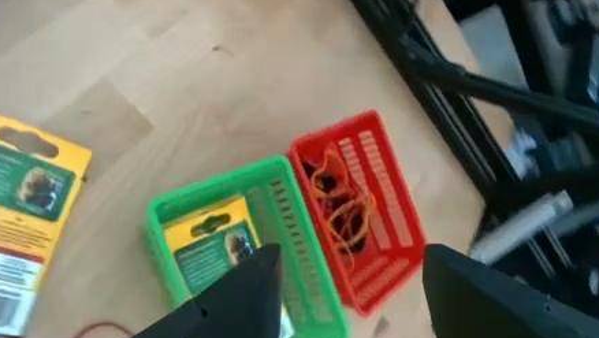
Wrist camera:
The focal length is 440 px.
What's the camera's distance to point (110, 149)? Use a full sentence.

The estimated depth of point (110, 149) from the camera is 308 millimetres.

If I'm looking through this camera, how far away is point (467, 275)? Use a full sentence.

In camera coordinates, point (467, 275) has a depth of 83 millimetres.

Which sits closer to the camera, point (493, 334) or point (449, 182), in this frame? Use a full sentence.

Between point (493, 334) and point (449, 182), the lens is nearest to point (493, 334).

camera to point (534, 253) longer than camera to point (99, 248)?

yes

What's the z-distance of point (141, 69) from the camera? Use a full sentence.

Along the camera's viewing axis, point (141, 69) is 334 millimetres out.

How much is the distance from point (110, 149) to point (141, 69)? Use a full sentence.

The direct distance between point (110, 149) and point (141, 69) works out to 67 millimetres.

